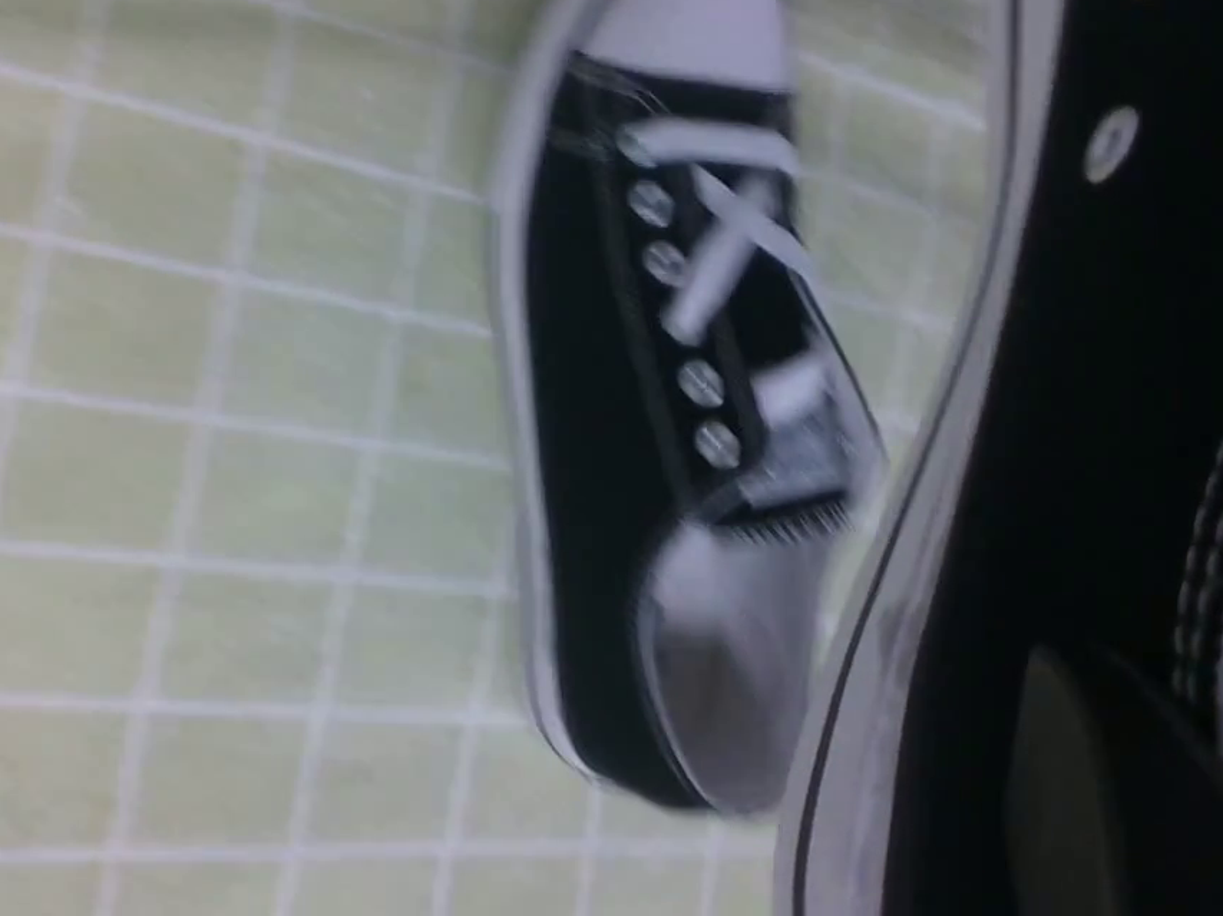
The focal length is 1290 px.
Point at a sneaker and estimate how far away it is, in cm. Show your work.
Position in the image: (694, 433)
Edges: (506, 377), (839, 350)
Apparent size = sqrt((839 - 506)^2 + (377 - 350)^2) = 334 px
Real size ≈ 9.4 cm
Distance from the camera = focal length * real size / apparent size = 1290 * 9.4 / 334 = 36.3 cm
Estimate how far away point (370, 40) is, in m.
0.374
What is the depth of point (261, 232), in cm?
36.0
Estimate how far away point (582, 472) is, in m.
0.351
